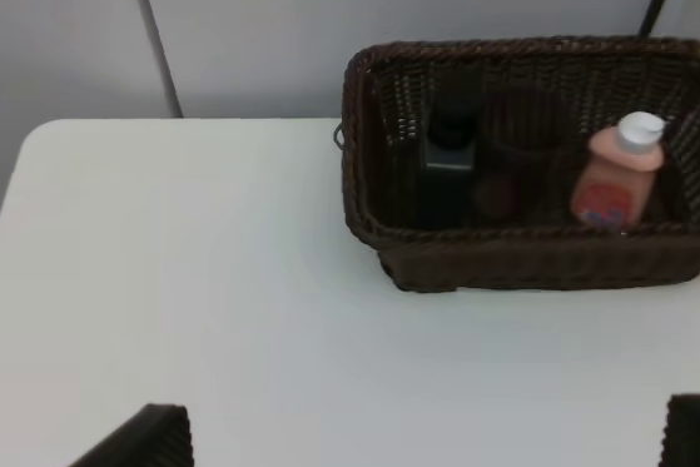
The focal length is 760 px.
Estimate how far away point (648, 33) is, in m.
0.652
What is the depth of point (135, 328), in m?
0.551
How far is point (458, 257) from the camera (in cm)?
51.5
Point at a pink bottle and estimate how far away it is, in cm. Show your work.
Location: (614, 188)
Edge pixels: (591, 160), (653, 180)
Size in pixels = √((653 - 591)² + (180 - 160)²) = 65 px
Real size ≈ 4.4 cm
Distance = focal length · real size / size in pixels = 760 · 4.4 / 65 = 51.4 cm
